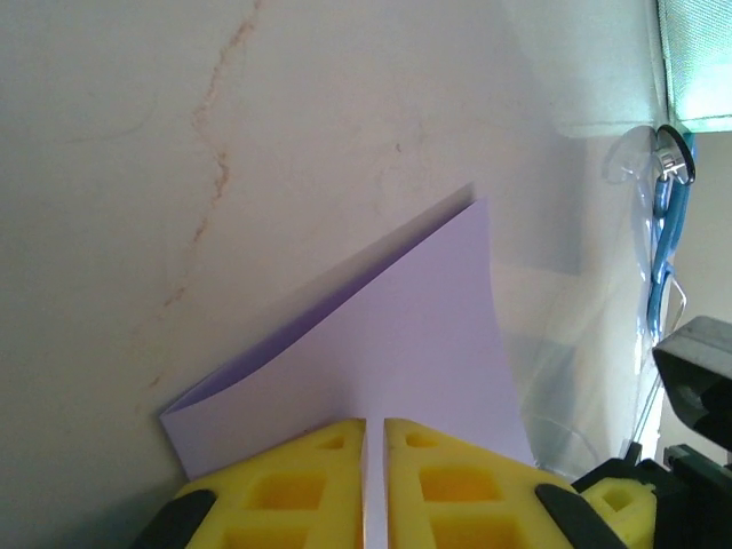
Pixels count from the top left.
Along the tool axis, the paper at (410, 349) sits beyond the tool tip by 2.4 cm.
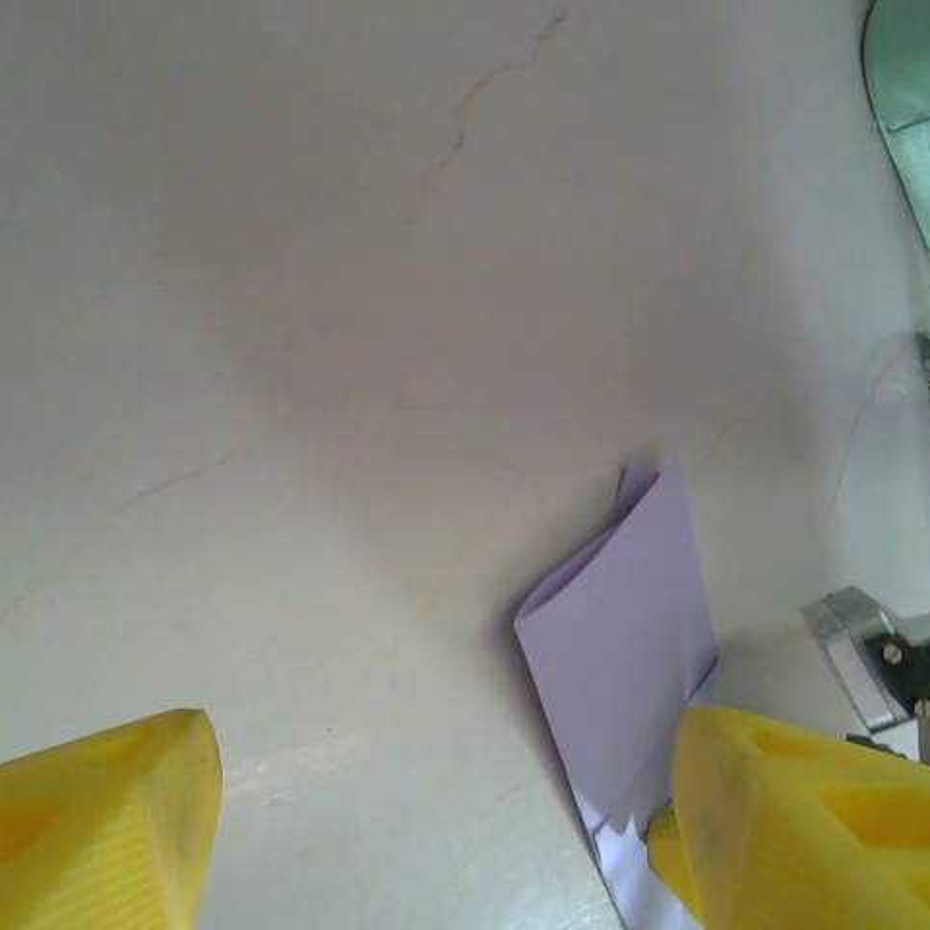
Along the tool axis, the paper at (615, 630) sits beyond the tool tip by 15.5 cm.
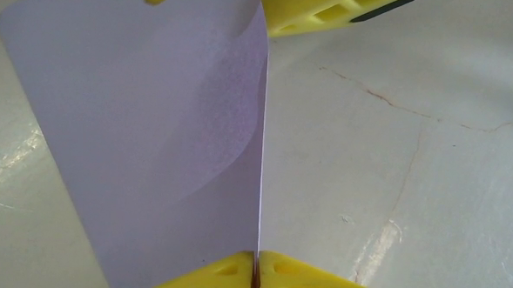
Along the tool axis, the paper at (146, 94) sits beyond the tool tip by 6.3 cm.
